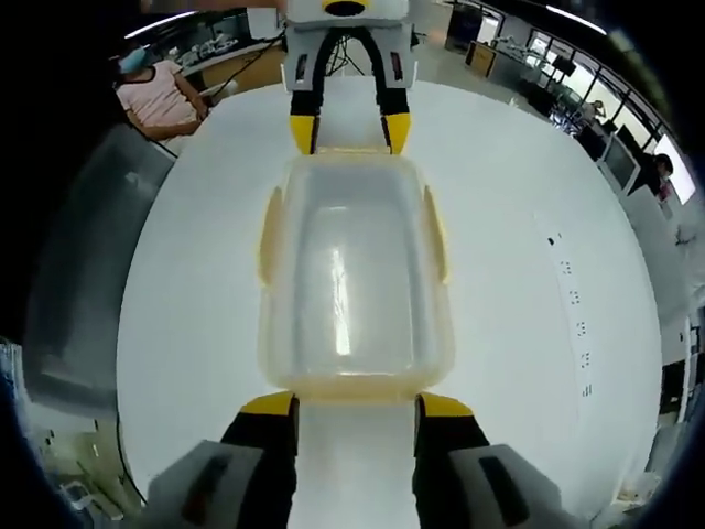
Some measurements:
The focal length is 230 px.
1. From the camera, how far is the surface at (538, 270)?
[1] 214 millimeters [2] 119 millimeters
1
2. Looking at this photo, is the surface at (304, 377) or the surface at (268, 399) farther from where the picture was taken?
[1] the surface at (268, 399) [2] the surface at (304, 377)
2
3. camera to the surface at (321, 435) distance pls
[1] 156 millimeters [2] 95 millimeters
1
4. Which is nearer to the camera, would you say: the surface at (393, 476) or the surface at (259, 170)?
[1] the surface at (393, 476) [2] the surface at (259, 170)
1
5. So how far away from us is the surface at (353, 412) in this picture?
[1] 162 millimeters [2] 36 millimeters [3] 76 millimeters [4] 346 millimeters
1
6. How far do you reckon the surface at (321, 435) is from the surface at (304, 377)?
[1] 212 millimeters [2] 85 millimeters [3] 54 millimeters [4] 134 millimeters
3
